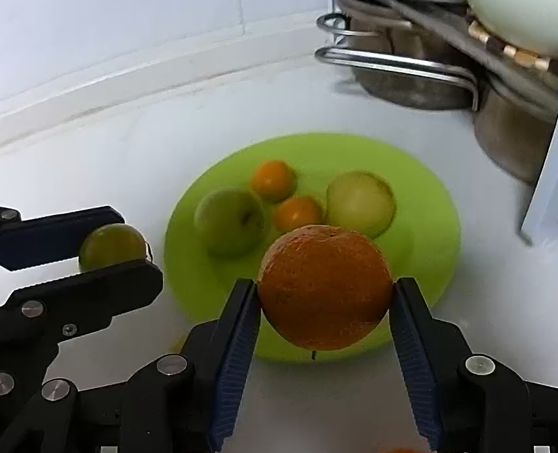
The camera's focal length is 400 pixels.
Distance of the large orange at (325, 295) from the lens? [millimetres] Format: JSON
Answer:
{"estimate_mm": 109}
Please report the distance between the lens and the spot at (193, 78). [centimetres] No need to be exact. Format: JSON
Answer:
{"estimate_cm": 52}
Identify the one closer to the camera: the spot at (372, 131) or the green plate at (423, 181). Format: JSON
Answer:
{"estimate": "green plate at (423, 181)"}
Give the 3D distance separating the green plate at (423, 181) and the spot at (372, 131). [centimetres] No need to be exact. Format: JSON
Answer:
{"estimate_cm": 11}
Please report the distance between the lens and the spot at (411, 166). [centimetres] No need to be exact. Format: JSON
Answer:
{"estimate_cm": 32}
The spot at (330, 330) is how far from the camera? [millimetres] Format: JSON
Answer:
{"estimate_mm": 110}
